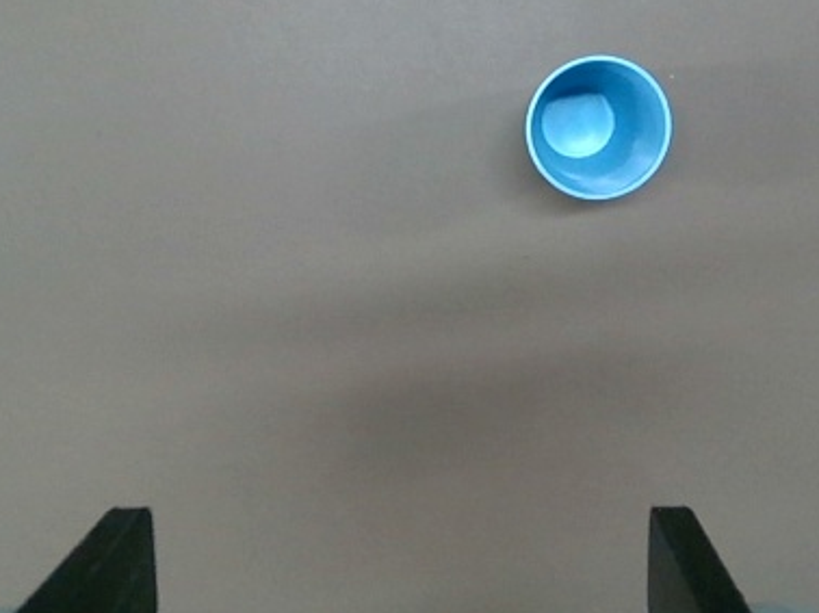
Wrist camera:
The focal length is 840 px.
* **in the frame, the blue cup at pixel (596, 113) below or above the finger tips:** Above
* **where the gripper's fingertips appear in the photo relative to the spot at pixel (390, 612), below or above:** Above
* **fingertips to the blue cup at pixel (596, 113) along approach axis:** 41 centimeters
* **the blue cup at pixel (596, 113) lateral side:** Right
